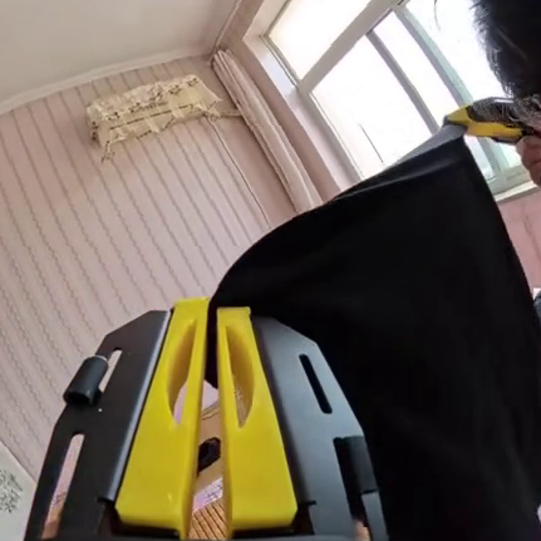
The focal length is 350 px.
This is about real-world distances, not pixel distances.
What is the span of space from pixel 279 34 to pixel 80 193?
2.27 meters

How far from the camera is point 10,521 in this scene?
1.18 m

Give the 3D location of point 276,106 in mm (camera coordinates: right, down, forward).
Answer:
(84, -1420, 2905)

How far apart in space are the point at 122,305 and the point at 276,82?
2234 millimetres

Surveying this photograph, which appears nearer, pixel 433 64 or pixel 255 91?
pixel 433 64

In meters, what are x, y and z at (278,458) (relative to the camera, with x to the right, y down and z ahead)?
(0.003, 0.040, 0.068)

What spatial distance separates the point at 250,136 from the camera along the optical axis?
10.029ft

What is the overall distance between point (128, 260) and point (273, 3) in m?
2.44

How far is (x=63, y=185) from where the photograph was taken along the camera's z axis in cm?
224.3

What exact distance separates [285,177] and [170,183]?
100.3 cm

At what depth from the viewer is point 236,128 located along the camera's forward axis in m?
3.00

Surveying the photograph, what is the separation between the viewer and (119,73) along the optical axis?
2.57 m

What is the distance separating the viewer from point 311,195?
2.94 meters

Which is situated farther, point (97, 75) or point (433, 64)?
point (97, 75)

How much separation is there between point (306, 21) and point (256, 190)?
60.68 inches

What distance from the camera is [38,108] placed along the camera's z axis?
222.2cm

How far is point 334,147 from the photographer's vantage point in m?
2.91

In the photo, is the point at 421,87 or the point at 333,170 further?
the point at 333,170

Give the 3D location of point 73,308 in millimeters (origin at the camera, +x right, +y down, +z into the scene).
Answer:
(-1342, 246, 2158)

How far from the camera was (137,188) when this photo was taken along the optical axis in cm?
250.2

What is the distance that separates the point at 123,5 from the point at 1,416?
299.0 centimetres
